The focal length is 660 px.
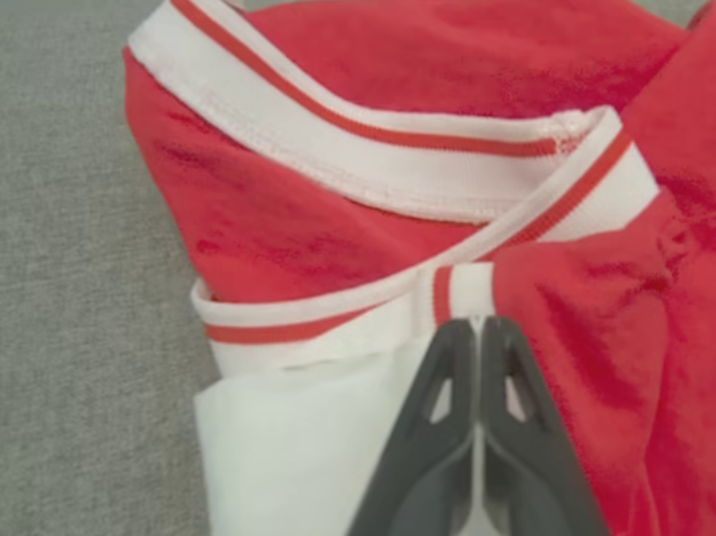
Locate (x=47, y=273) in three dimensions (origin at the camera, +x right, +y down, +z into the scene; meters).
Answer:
(-0.075, 0.001, 0.172)

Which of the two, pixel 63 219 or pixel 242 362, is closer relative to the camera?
pixel 242 362

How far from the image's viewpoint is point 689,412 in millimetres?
117

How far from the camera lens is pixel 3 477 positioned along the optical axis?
0.140 m

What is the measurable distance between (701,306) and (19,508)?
0.143 meters

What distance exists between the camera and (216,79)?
150mm

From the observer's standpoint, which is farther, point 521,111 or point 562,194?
point 521,111

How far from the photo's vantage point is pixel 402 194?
0.144 metres

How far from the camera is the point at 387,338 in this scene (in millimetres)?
118

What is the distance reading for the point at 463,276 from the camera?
0.378 feet

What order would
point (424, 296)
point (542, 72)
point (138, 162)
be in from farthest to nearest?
point (138, 162), point (542, 72), point (424, 296)

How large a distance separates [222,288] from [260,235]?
14mm

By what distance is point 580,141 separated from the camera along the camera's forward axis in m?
0.128

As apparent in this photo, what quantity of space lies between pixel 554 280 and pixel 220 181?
0.076 meters

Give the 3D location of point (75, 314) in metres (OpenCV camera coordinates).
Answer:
(-0.066, 0.011, 0.164)

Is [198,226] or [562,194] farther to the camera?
[198,226]

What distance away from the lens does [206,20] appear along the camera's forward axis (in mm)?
152

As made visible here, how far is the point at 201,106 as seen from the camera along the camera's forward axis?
5.86 inches

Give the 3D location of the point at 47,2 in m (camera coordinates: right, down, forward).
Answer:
(-0.116, -0.100, 0.268)

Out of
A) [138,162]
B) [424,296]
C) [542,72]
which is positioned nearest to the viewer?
[424,296]

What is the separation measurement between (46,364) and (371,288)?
0.081m

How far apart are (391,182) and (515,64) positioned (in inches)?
1.55

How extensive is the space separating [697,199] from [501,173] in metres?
0.043
